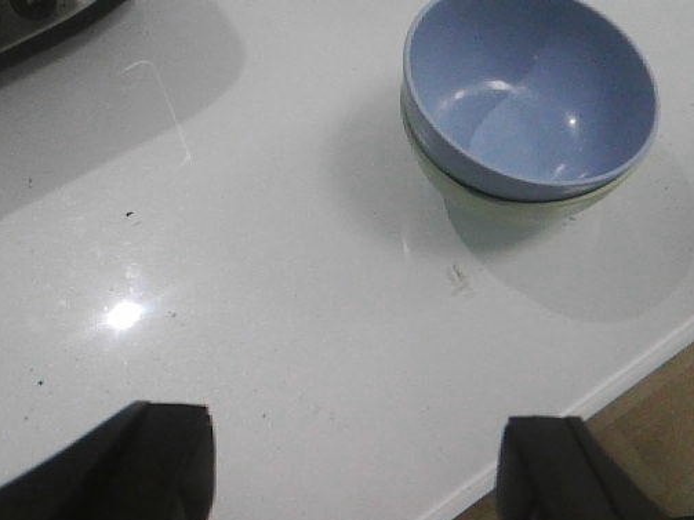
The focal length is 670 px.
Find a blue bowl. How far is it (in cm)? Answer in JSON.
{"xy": [530, 97], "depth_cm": 40.2}
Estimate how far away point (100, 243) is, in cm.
40.1
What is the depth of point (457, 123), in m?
0.39
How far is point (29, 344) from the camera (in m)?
0.38
